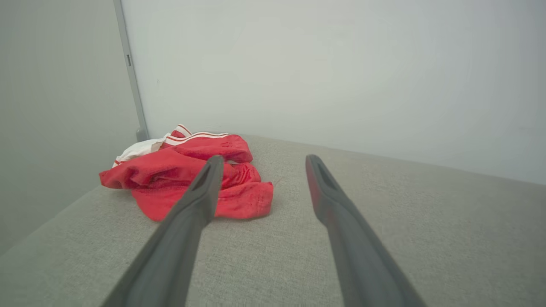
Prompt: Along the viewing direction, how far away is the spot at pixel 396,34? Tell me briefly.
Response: About 53.5 centimetres from the camera.

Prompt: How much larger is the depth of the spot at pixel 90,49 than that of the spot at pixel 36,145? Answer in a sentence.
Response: The spot at pixel 90,49 is 9.3 centimetres farther back.

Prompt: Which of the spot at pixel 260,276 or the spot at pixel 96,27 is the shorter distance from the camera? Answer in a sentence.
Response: The spot at pixel 260,276 is closer.

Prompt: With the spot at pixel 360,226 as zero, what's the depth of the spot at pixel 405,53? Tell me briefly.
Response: About 47.9 centimetres further away.

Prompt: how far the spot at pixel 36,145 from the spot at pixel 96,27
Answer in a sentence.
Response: I'd say 37.9 centimetres.

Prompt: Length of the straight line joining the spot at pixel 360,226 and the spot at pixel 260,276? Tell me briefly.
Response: Around 19.2 centimetres, point to point.

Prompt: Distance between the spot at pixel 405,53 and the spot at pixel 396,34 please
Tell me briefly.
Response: About 5.4 centimetres apart.

